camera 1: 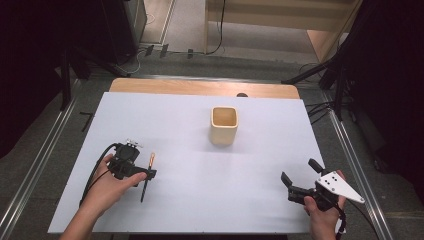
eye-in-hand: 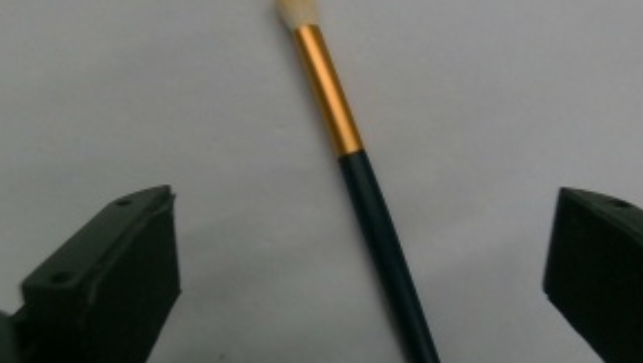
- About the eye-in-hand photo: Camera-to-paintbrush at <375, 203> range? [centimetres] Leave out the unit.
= 12.7
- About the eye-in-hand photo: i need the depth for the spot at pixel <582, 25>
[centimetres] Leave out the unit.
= 14.9
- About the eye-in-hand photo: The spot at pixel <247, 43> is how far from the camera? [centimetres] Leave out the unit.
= 13.5
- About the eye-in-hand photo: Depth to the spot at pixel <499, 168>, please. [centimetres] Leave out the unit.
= 13.9
